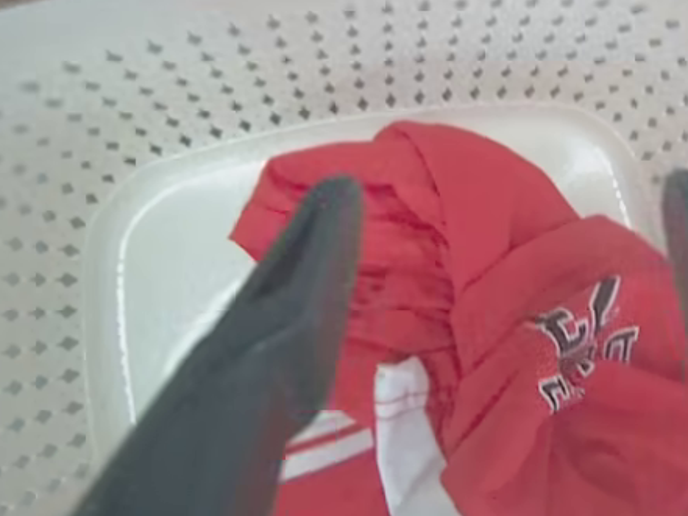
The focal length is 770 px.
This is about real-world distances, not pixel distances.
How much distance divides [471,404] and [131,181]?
0.168 m

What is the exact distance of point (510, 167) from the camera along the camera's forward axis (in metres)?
0.284

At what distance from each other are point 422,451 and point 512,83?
152 mm

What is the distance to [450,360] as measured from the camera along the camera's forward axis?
28.5cm

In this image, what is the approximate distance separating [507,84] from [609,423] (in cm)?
14.6

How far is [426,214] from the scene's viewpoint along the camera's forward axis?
284 mm

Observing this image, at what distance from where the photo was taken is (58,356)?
12.19 inches

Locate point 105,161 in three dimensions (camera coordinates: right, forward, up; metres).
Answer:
(-0.088, 0.317, 0.037)

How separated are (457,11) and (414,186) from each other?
66mm

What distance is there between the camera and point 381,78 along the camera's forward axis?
316 millimetres

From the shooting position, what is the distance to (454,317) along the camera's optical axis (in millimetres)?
279

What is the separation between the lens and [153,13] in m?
0.245

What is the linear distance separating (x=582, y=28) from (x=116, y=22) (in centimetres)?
15.5

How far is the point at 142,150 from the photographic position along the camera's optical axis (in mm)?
330

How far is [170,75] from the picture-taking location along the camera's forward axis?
0.942 ft

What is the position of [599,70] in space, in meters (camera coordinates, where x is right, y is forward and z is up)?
(0.102, 0.298, 0.075)

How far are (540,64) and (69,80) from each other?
0.168 metres

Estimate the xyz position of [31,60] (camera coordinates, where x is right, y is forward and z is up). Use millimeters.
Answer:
(-91, 248, 59)
